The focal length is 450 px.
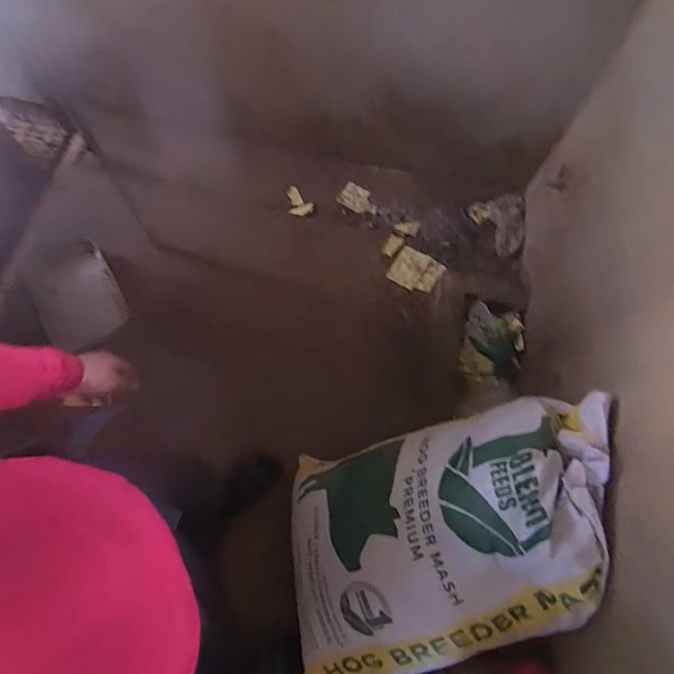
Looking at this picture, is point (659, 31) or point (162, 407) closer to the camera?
point (659, 31)

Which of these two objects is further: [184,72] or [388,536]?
[184,72]

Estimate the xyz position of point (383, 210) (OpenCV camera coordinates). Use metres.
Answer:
(0.177, -0.485, 1.738)

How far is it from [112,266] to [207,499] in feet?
2.92

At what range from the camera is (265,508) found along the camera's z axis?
1.50 meters

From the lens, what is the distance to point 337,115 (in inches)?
67.67

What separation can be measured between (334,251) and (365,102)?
0.55 meters

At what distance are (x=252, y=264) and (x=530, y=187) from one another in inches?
41.97

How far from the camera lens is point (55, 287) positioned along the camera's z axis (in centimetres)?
156.8

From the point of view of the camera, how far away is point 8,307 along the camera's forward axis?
4.978 ft

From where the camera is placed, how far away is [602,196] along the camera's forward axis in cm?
147.8

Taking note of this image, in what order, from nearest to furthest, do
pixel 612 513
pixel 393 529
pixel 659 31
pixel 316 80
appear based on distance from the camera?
pixel 612 513
pixel 393 529
pixel 659 31
pixel 316 80

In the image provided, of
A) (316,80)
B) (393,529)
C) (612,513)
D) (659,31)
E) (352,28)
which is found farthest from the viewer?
(316,80)

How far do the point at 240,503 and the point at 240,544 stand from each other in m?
0.12

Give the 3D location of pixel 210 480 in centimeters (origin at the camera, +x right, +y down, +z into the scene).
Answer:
(-43.0, 48.9, 154.1)

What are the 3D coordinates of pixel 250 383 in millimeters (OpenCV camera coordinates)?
(-323, 172, 1685)

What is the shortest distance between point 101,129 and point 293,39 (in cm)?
81.1

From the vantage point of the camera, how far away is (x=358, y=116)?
5.606ft

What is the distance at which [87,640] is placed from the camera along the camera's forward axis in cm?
27.6

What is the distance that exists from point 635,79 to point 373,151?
0.85 m

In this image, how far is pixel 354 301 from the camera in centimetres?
169.2

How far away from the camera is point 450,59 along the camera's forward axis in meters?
1.48

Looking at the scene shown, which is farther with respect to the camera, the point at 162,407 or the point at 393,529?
the point at 162,407
